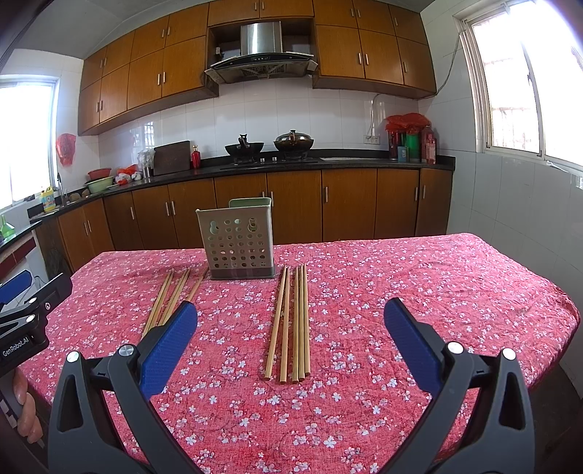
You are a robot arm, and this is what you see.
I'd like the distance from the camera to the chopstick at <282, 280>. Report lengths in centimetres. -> 40.0cm.
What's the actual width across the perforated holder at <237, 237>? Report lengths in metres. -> 0.125m.
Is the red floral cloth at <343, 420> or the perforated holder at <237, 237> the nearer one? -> The red floral cloth.
